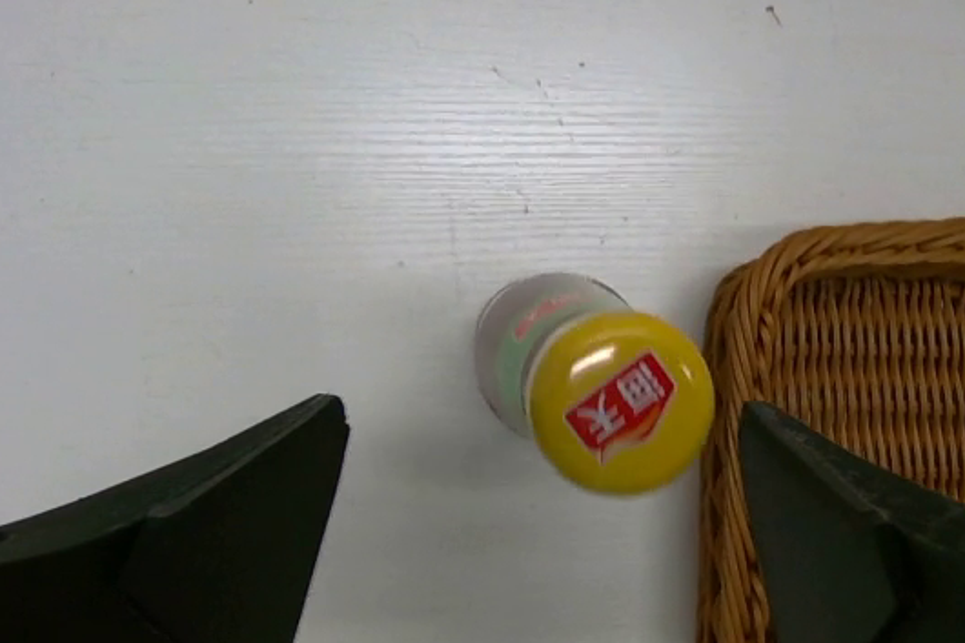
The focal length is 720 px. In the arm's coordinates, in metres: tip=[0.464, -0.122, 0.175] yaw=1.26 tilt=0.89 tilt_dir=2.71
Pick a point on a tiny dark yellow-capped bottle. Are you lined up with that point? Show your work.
Tiny dark yellow-capped bottle: at (587, 374)
Where the gripper would land, going straight down: (538, 415)
Offset right in the image ≈ 0.005 m
Offset up in the image ≈ 0.010 m
Image right, in the arm's axes = (cos(yaw), sin(yaw)) = (cos(1.26), sin(1.26)) = (0.306, 0.952)
Image up, in the arm's axes = (-sin(yaw), cos(yaw)) = (-0.952, 0.306)
Move = offset right × image right + offset up × image up = 0.005 × (0.306, 0.952) + 0.010 × (-0.952, 0.306) = (-0.008, 0.008) m
Target = tip + move = (0.464, -0.122) + (-0.008, 0.008) = (0.456, -0.114) m
Length of the move = √((-0.008)² + 0.008²) = 0.011 m
Lined up (within 0.02 m)? 0.011 < 0.02, so yes
